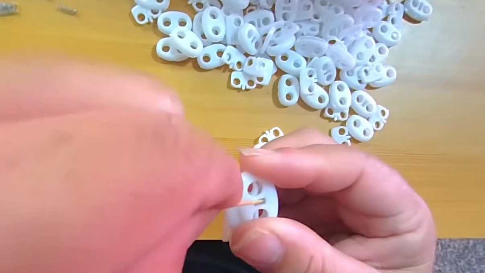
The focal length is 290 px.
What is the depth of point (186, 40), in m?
0.183
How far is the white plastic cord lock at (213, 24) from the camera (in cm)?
18.9
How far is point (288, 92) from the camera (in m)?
0.199
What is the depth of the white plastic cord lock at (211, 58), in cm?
19.4
